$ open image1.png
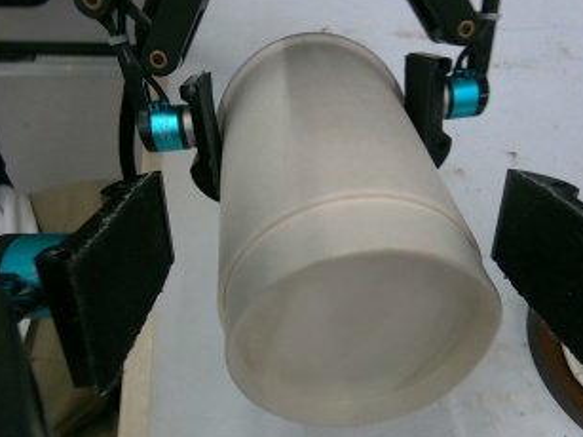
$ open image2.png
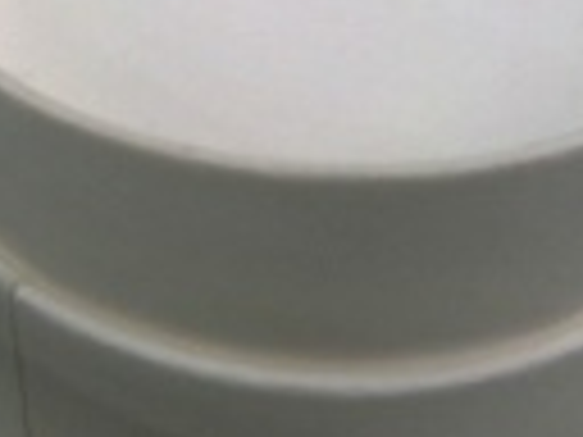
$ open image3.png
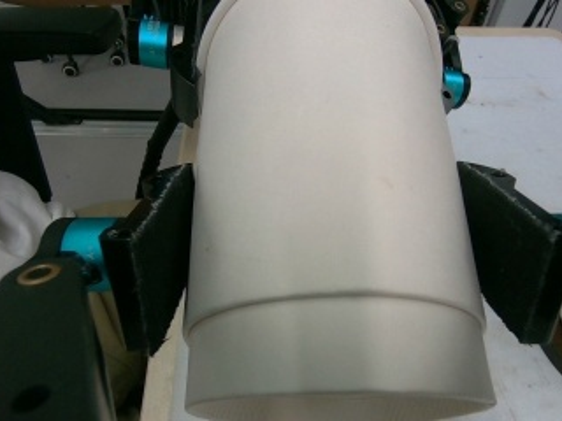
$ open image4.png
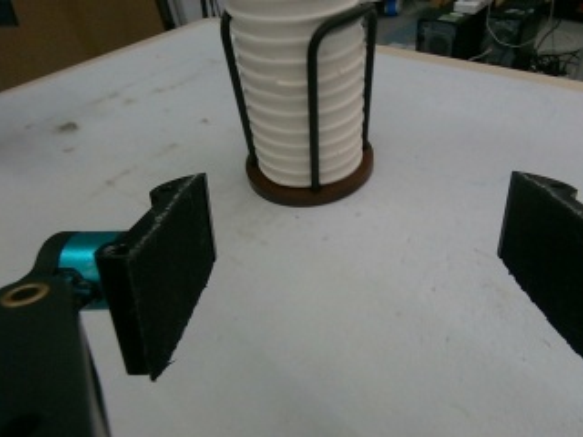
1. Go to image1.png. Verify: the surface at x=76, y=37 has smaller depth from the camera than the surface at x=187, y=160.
No.
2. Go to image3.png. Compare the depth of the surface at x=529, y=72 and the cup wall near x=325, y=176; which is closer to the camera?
That would be the cup wall near x=325, y=176.
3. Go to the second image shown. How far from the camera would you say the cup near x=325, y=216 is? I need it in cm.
Maybe 5.5 centimetres.
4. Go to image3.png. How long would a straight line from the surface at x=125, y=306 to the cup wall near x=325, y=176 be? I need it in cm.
Estimated: 4.1 centimetres.
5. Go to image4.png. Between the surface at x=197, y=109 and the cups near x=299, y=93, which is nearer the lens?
It looks like the cups near x=299, y=93 is nearer.
